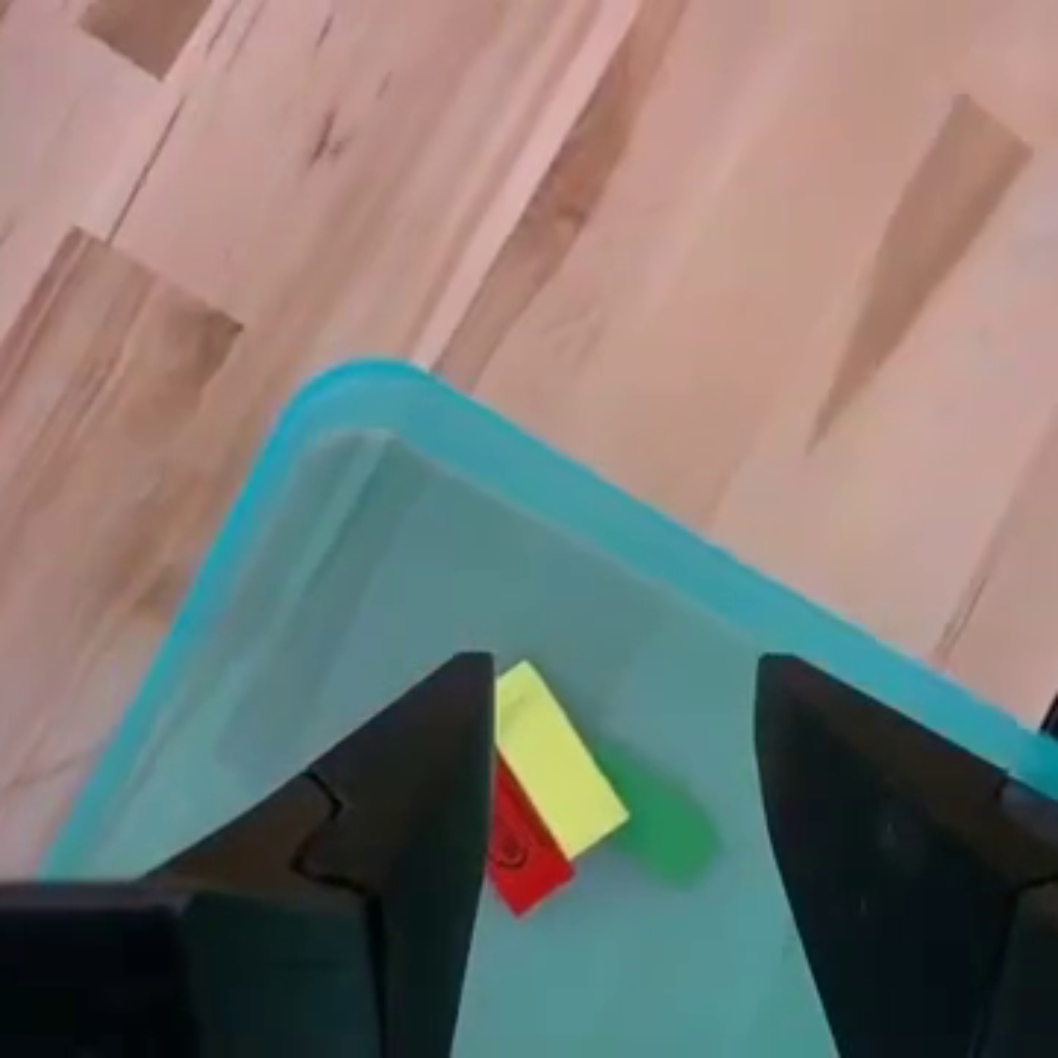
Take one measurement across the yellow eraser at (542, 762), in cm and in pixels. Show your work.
Real size: about 1.9 cm
Endpoints: (518, 778), (578, 740)
Size in pixels = sqrt((578 - 518)^2 + (778 - 740)^2) = 71 px
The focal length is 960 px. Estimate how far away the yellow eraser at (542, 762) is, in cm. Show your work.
Depth = focal length * real size / size in pixels = 960 * 1.9 / 71 = 25.7 cm
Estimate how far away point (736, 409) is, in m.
0.274
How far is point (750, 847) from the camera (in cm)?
28.6
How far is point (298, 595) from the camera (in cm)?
24.3
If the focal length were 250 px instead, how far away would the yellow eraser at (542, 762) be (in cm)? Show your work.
Depth = focal length * real size / size in pixels = 250 * 1.9 / 71 = 6.7 cm
